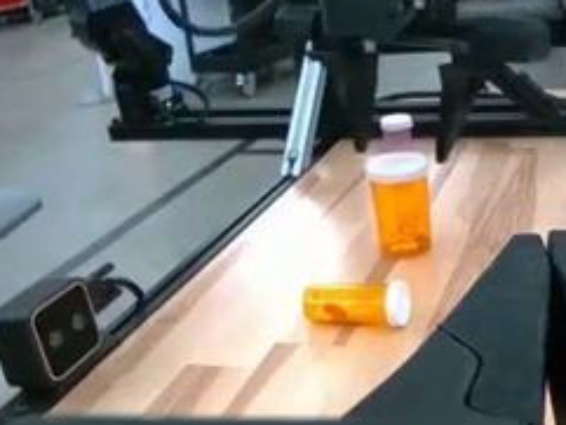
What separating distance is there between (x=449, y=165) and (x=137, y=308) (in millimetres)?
313

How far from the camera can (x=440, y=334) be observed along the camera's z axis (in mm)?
74

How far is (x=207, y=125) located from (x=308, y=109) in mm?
182

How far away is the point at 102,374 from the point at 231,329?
7.4 centimetres

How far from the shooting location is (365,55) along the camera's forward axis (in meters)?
0.508

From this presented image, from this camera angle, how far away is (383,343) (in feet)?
1.492

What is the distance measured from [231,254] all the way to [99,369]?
0.481ft

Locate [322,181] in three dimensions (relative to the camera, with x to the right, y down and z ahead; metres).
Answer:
(0.039, -0.029, 0.725)

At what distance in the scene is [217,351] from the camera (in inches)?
19.21

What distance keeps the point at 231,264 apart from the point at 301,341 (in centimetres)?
13.5

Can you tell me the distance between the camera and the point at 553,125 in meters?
0.747

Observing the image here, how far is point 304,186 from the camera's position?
2.363ft

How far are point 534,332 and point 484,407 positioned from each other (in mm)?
15

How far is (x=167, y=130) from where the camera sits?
930mm

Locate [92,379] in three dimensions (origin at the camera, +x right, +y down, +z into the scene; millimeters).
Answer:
(-102, 93, 485)

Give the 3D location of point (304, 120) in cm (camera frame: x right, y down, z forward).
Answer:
(2.3, -9.1, 77.2)

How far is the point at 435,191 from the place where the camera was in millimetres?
659

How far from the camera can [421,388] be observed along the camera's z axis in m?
0.064

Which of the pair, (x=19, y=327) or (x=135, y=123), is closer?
(x=19, y=327)
